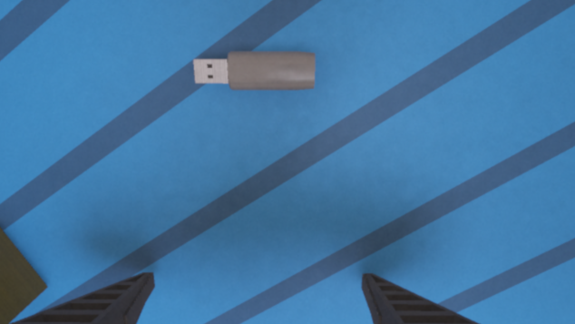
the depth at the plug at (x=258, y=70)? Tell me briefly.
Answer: The depth of the plug at (x=258, y=70) is 4.4 inches.
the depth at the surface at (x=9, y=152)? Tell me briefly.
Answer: The depth of the surface at (x=9, y=152) is 5.2 inches.
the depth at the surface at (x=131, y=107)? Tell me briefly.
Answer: The depth of the surface at (x=131, y=107) is 5.0 inches.
